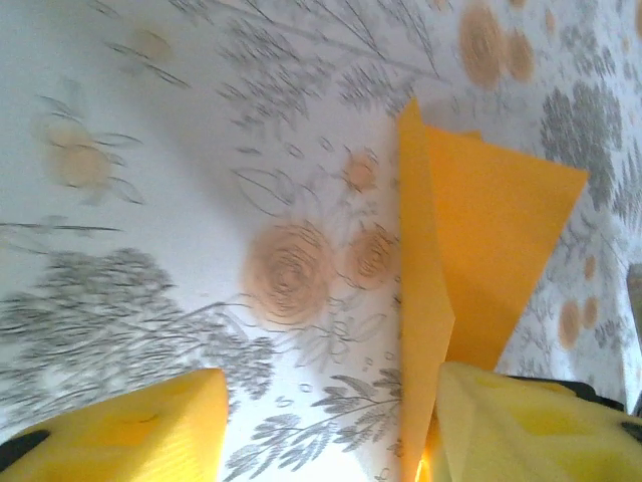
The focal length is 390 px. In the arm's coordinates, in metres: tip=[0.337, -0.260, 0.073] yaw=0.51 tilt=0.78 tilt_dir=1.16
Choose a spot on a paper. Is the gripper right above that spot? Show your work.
Paper: pixel (485, 208)
Spot straight below the gripper: (233, 338)
Gap right in the image ~ 0.127 m
Gap up in the image ~ 0.048 m
Image right, in the arm's axes = (cos(yaw), sin(yaw)) = (cos(0.51), sin(0.51)) = (0.873, 0.488)
Image up, in the arm's axes = (-sin(yaw), cos(yaw)) = (-0.488, 0.873)
Move = gap right * image right + gap up * image up = 0.127 * (0.873, 0.488) + 0.048 * (-0.488, 0.873) = (0.087, 0.104) m
Goal = tip + move = (0.337, -0.260) + (0.087, 0.104) = (0.424, -0.156) m
Distance to move = sqrt(0.087**2 + 0.104**2) = 0.136 m
Lined up (within 0.02 m)? 0.136 >= 0.02, so no
